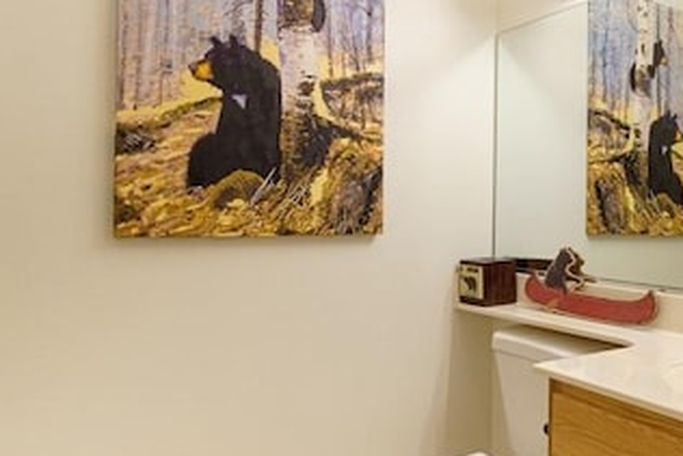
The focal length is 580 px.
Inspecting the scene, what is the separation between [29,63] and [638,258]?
66.1 inches

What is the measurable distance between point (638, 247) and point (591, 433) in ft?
2.44

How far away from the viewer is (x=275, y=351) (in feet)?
5.83

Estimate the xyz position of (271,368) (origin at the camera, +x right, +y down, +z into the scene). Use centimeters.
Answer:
(-19, 41, 177)

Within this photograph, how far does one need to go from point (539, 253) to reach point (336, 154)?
0.80 meters

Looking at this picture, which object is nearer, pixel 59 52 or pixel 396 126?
pixel 59 52

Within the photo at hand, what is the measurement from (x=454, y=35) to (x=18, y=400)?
5.50ft

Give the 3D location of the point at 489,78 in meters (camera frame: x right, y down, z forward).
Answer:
(0.56, -0.56, 2.10)

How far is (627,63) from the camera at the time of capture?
1648mm

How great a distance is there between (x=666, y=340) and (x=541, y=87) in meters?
0.98

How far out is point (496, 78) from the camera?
6.91 ft

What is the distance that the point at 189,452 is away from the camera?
169cm

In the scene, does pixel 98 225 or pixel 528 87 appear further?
pixel 528 87

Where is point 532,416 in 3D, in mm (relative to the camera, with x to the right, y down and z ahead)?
(564, 547, 1632)

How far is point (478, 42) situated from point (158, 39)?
1.12 metres

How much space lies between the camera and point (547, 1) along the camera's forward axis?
1.90 m

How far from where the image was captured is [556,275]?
1782mm

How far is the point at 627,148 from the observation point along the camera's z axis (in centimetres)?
166

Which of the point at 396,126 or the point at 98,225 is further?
the point at 396,126

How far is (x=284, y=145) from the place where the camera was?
1736 millimetres

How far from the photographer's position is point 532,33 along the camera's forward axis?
1.97 metres
